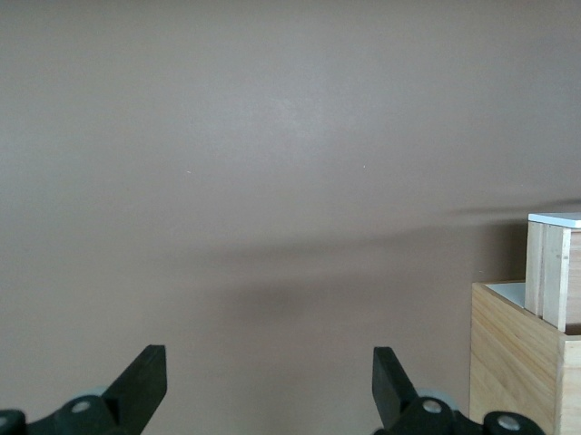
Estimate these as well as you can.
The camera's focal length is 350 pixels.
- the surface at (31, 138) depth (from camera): 553 millimetres
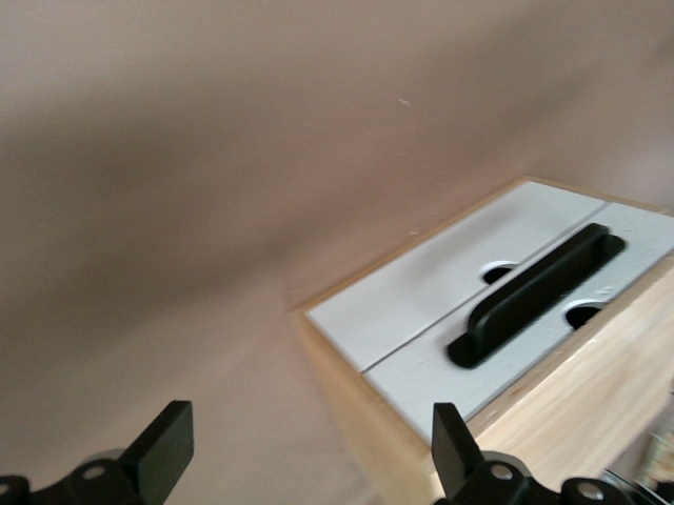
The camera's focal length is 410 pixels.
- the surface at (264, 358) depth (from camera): 404 millimetres
